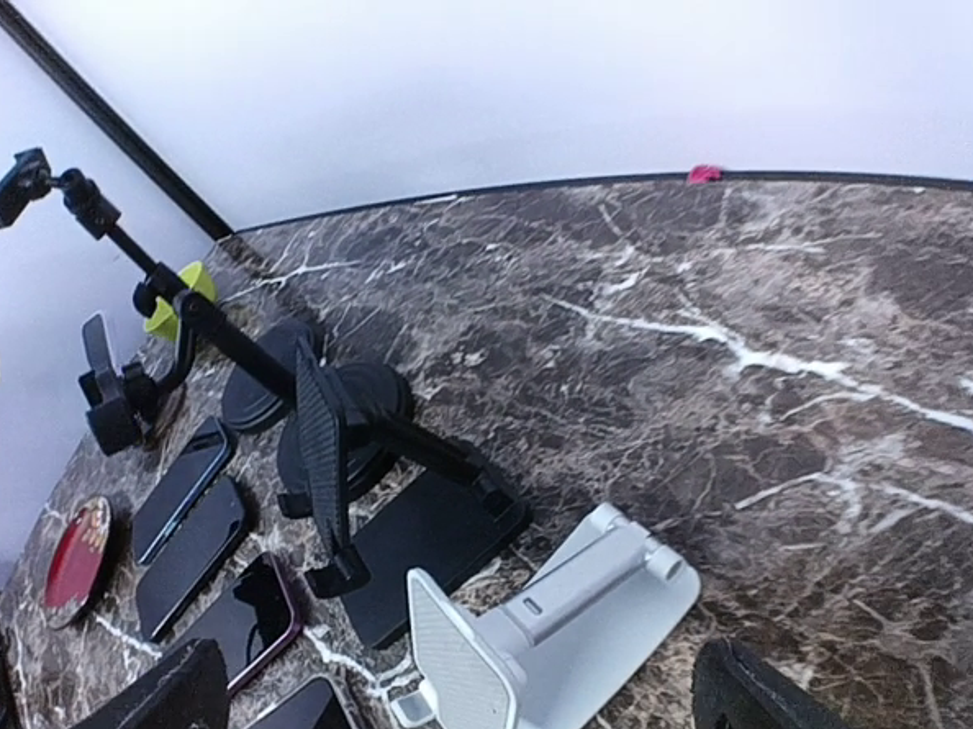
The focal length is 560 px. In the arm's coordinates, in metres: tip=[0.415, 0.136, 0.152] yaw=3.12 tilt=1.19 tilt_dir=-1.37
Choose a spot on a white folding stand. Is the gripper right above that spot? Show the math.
White folding stand: at (518, 675)
Spot straight below the gripper: (636, 722)
Gap right in the picture ~ -0.017 m
Gap up in the picture ~ 0.013 m
Picture right, in the arm's axes = (cos(yaw), sin(yaw)) = (cos(3.12), sin(3.12)) = (-1.000, 0.022)
Picture up, in the arm's axes = (-sin(yaw), cos(yaw)) = (-0.022, -1.000)
Move = gap right * picture right + gap up * picture up = -0.017 * (-1.000, 0.022) + 0.013 * (-0.022, -1.000) = (0.017, -0.013) m
New position = tip + move = (0.415, 0.136) + (0.017, -0.013) = (0.432, 0.123) m
Length of the move = sqrt(0.017**2 + (-0.013)**2) = 0.021 m
Lined up (within 0.02 m)? 0.021 >= 0.02, so no
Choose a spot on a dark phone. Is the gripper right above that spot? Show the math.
Dark phone: at (205, 454)
Spot straight below the gripper: (636, 722)
Gap right in the picture ~ -0.332 m
Gap up in the picture ~ 0.228 m
Picture right, in the arm's axes = (cos(yaw), sin(yaw)) = (cos(3.12), sin(3.12)) = (-1.000, 0.022)
Picture up, in the arm's axes = (-sin(yaw), cos(yaw)) = (-0.022, -1.000)
Move = gap right * picture right + gap up * picture up = -0.332 * (-1.000, 0.022) + 0.228 * (-0.022, -1.000) = (0.327, -0.235) m
New position = tip + move = (0.415, 0.136) + (0.327, -0.235) = (0.742, -0.099) m
Length of the move = sqrt(0.327**2 + (-0.235)**2) = 0.403 m
Lined up (within 0.02 m)? 0.403 >= 0.02, so no
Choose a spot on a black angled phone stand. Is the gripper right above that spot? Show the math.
Black angled phone stand: at (457, 515)
Spot straight below the gripper: (636, 722)
Gap right in the picture ~ -0.079 m
Gap up in the picture ~ 0.115 m
Picture right, in the arm's axes = (cos(yaw), sin(yaw)) = (cos(3.12), sin(3.12)) = (-1.000, 0.022)
Picture up, in the arm's axes = (-sin(yaw), cos(yaw)) = (-0.022, -1.000)
Move = gap right * picture right + gap up * picture up = -0.079 * (-1.000, 0.022) + 0.115 * (-0.022, -1.000) = (0.076, -0.117) m
New position = tip + move = (0.415, 0.136) + (0.076, -0.117) = (0.491, 0.019) m
Length of the move = sqrt(0.076**2 + (-0.117)**2) = 0.140 m
Lined up (within 0.02 m)? 0.140 >= 0.02, so no
